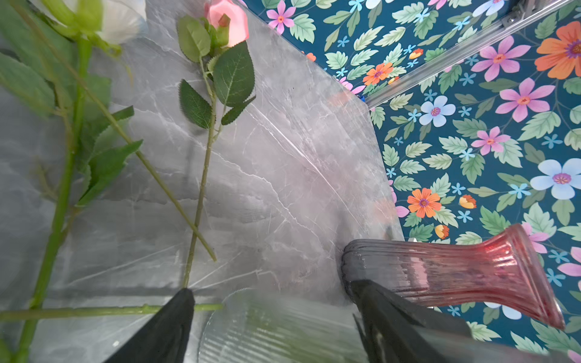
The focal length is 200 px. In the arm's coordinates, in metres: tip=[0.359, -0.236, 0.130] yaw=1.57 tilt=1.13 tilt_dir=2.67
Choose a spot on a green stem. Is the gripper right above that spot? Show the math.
Green stem: pixel (41, 314)
Where the gripper would land: (185, 295)
Error right in the picture ~ -0.080 m
Error up in the picture ~ -0.009 m
Picture right, in the arm's axes = (cos(yaw), sin(yaw)) = (cos(1.57), sin(1.57)) = (0.001, 1.000)
Picture up, in the arm's axes = (-sin(yaw), cos(yaw)) = (-1.000, 0.001)
Move = error right * picture right + error up * picture up = -0.080 * (0.001, 1.000) + (-0.009) * (-1.000, 0.001) = (0.009, -0.080) m
Target = tip + move = (0.359, -0.236) + (0.009, -0.080) = (0.368, -0.316) m
Distance to move = sqrt(0.009**2 + (-0.080)**2) = 0.081 m
Lined up (within 0.02 m)? 0.081 >= 0.02, so no
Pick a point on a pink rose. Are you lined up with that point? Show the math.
Pink rose: pixel (231, 11)
Where the gripper would land: (185, 295)
Error right in the picture ~ -0.029 m, ignoring height (the point only appears right of the landing spot because of the viewpoint)
Error up in the picture ~ 0.275 m
Picture right, in the arm's axes = (cos(yaw), sin(yaw)) = (cos(1.57), sin(1.57)) = (0.001, 1.000)
Picture up, in the arm's axes = (-sin(yaw), cos(yaw)) = (-1.000, 0.001)
Move = error right * picture right + error up * picture up = -0.029 * (0.001, 1.000) + 0.275 * (-1.000, 0.001) = (-0.275, -0.029) m
Target = tip + move = (0.359, -0.236) + (-0.275, -0.029) = (0.084, -0.265) m
Distance to move = sqrt((-0.275)**2 + (-0.029)**2) = 0.277 m
Lined up (within 0.02 m)? 0.277 >= 0.02, so no
